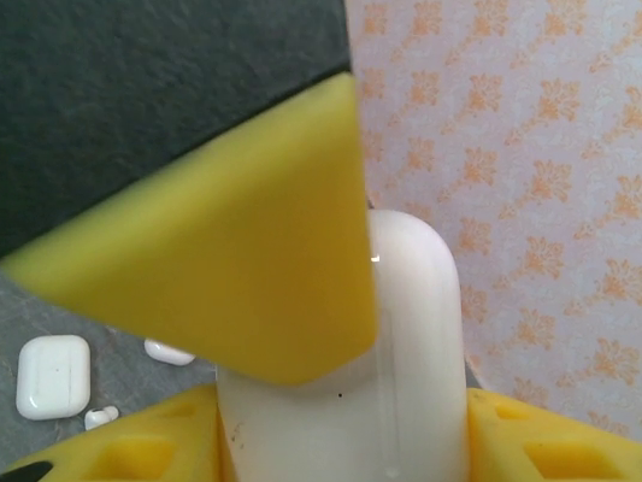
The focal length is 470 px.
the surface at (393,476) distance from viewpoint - 0.075 meters.
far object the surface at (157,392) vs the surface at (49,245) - The surface at (157,392).
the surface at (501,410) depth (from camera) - 0.079 meters.
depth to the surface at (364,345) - 0.072 meters.
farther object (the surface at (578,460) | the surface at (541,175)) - The surface at (541,175).
